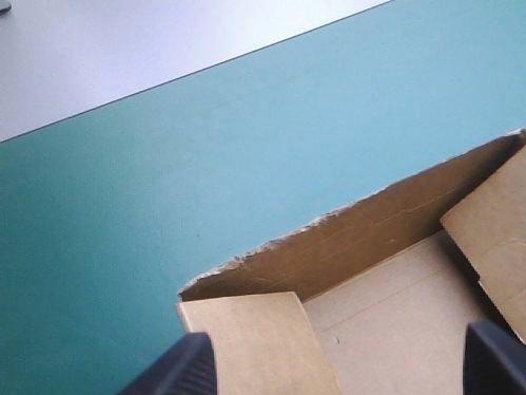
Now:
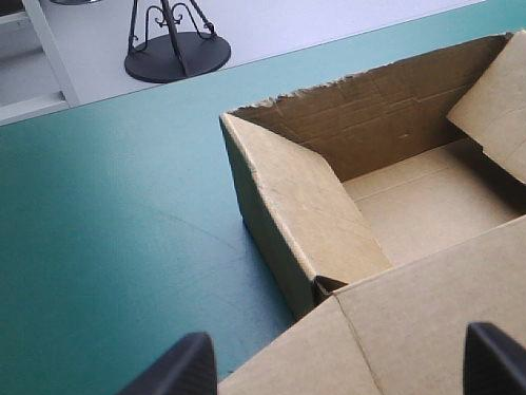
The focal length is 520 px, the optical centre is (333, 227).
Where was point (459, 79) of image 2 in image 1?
[457, 183]
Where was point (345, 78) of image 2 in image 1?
[326, 217]
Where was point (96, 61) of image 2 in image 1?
out of view
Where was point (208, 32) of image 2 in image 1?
out of view
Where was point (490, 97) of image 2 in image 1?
[492, 213]
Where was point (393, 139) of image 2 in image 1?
[378, 246]
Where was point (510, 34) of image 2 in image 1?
out of view
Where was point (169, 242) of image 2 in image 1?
hidden
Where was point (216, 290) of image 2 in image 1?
out of view
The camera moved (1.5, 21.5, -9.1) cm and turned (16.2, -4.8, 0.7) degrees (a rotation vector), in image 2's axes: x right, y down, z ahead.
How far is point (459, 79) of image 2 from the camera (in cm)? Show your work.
Same point in image 1: (457, 183)
Lens distortion: small
Without the rotation = (457, 183) rotated by (-16.2, 4.8, -0.7) degrees = (507, 330)
Parallax in y = 330 - 79 = 251 px
Pixels from centre = 330 - 227 = 103 px
Depth = (focal length × move down - pixels from centre × move ahead) / parallax = (520 × 21.5 - 103 × (-9.1)) / 251 = (11180 - (-937.3)) / 251 = 12117.3 / 251 = 48.3 cm
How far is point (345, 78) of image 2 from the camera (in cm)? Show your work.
Same point in image 1: (326, 217)
Lens distortion: small
Without the rotation = (326, 217) rotated by (-16.2, 4.8, -0.7) degrees = (371, 367)
Parallax in y = 367 - 78 = 289 px
Pixels from centre = 367 - 227 = 140 px
Depth = (focal length × move down - pixels from centre × move ahead) / parallax = (520 × 21.5 - 140 × (-9.1)) / 289 = (11180 - (-1274)) / 289 = 12454 / 289 = 43.1 cm
